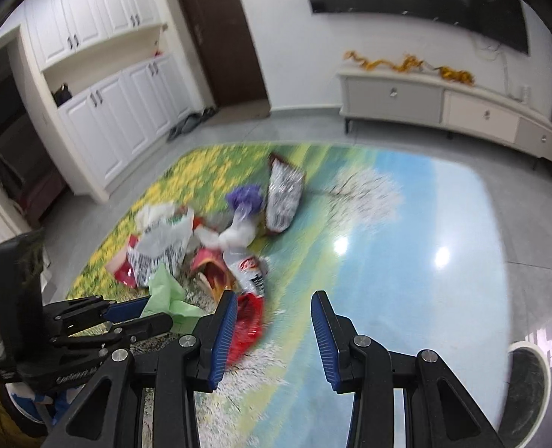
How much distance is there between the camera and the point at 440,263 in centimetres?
17.9

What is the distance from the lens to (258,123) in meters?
1.792

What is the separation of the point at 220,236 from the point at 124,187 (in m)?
1.931

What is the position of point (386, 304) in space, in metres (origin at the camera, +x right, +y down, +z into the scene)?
(0.093, 0.066, 0.170)

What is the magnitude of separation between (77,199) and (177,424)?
117.31 inches

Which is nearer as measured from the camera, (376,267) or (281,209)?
(376,267)

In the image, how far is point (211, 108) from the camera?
2353mm

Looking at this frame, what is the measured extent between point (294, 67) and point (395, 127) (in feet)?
2.723

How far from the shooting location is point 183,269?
238 millimetres

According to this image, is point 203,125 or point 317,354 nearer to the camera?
point 317,354

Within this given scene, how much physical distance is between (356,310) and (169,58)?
2.796 m

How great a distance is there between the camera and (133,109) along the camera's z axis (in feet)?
5.414

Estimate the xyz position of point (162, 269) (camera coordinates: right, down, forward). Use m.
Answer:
(-0.101, 0.040, 0.187)

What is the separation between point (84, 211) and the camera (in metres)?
1.645

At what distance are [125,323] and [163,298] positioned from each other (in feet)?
0.137

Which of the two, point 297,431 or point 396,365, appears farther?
point 297,431

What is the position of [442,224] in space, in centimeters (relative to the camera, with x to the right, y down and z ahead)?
(18.4, -0.3, 20.8)

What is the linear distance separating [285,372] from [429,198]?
248 millimetres

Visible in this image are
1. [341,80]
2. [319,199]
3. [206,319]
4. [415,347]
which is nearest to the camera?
[206,319]

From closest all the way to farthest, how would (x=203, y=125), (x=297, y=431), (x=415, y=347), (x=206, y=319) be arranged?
(x=206, y=319) < (x=297, y=431) < (x=415, y=347) < (x=203, y=125)

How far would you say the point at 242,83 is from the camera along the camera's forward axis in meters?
2.196

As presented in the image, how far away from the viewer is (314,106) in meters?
1.596

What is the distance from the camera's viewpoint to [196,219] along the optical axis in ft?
0.809
